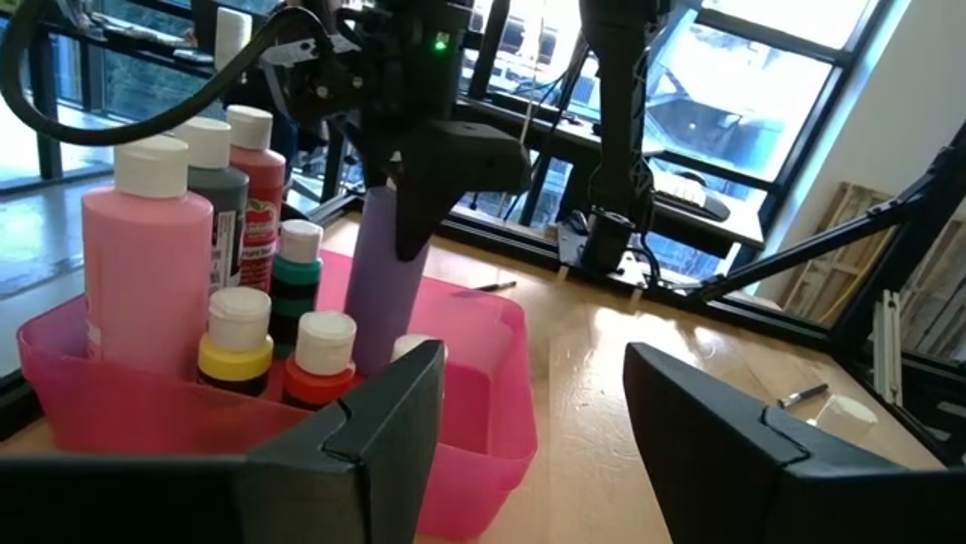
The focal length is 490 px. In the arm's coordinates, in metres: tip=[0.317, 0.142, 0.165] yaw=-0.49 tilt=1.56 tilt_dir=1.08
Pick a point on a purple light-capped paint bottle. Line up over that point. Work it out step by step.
Purple light-capped paint bottle: pixel (390, 259)
Where the gripper would land: below the image
Offset right in the image ~ -0.061 m
Offset up in the image ~ 0.217 m
Image right, in the arm's axes = (cos(yaw), sin(yaw)) = (cos(-0.49), sin(-0.49)) = (0.882, -0.471)
Image up, in the arm's axes = (-sin(yaw), cos(yaw)) = (0.471, 0.882)
Move = offset right * image right + offset up * image up = -0.061 * (0.882, -0.471) + 0.217 * (0.471, 0.882) = (0.048, 0.220) m
New position = tip + move = (0.317, 0.142) + (0.048, 0.220) = (0.365, 0.362) m
Length of the move = sqrt(0.048**2 + 0.220**2) = 0.225 m
Already lined up (within 0.02 m)? 0.225 >= 0.02, so no
